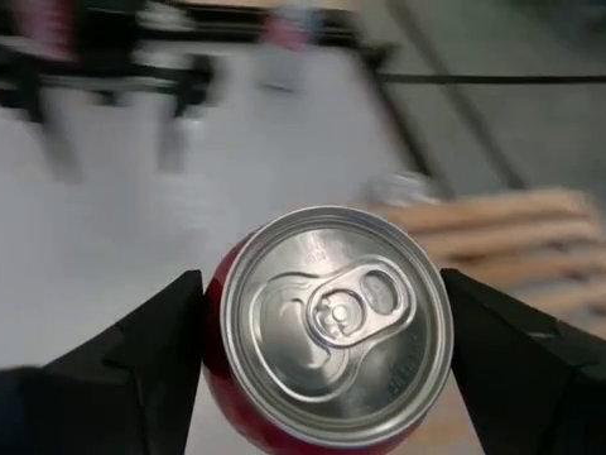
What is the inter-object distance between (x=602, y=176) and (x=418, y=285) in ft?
8.278

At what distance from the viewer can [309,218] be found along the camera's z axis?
94 mm

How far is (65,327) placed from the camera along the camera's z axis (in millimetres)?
358

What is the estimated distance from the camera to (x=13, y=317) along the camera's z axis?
1.152 feet

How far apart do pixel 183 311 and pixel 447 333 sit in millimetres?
56

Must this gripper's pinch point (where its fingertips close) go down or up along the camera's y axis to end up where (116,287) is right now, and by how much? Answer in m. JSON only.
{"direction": "down", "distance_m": 0.039}

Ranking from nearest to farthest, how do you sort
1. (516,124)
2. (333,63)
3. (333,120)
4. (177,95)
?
(177,95) → (333,120) → (333,63) → (516,124)

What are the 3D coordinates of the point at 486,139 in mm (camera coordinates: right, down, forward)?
(899, -431, 2059)

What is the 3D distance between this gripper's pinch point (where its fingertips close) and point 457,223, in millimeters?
237

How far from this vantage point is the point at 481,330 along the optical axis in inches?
3.52

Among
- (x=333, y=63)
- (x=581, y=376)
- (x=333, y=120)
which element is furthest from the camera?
(x=333, y=63)

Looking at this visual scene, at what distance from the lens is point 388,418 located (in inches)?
3.13

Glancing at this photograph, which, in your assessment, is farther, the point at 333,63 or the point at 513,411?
the point at 333,63

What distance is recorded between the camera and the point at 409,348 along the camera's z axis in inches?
3.41

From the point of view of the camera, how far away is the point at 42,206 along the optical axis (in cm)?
41.4

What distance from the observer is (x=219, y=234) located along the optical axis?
45.0 centimetres

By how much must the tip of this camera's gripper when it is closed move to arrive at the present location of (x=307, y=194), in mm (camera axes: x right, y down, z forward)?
(-1, -60, 403)

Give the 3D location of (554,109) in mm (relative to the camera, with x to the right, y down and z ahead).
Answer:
(1408, -661, 2356)

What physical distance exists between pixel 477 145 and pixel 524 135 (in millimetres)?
334

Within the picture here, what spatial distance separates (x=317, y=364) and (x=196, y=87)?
30.0cm

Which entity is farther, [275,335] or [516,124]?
[516,124]

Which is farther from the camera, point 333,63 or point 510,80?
point 510,80

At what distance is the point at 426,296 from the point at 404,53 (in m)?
2.443

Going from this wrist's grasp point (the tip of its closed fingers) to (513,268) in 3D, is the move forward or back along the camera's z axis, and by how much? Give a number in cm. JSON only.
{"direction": "forward", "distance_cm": 19.7}

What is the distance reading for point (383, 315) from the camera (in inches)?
3.44

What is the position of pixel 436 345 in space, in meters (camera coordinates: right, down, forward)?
(0.028, 0.025, 0.087)

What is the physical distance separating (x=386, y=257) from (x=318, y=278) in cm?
1.7
